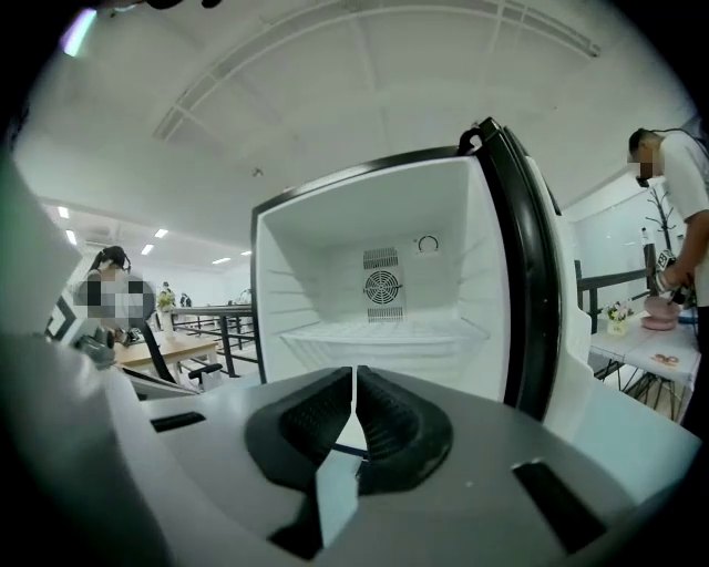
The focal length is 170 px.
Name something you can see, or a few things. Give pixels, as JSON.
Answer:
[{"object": "shelf", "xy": [382, 332]}, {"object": "person", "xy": [689, 183]}]

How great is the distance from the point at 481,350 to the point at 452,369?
0.529 feet

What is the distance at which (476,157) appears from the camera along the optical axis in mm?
159

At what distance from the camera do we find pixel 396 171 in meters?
0.197

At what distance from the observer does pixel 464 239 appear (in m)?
0.250

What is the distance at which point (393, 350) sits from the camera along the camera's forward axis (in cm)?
39.3

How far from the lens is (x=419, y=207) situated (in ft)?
0.913

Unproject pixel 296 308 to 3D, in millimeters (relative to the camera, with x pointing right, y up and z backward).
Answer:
(-134, -50, -360)

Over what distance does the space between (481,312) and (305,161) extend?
3466mm

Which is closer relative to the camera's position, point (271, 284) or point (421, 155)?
point (421, 155)

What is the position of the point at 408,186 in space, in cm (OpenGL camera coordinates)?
(7.8, 15.0, -22.5)

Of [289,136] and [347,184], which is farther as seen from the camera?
[289,136]

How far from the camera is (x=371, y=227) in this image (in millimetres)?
360

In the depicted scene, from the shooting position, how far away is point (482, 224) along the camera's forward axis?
177 mm

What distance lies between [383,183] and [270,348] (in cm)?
33.8

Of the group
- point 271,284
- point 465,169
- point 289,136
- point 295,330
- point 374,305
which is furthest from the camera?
point 289,136

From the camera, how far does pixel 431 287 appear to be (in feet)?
1.208

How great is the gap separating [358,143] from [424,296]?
10.313 ft
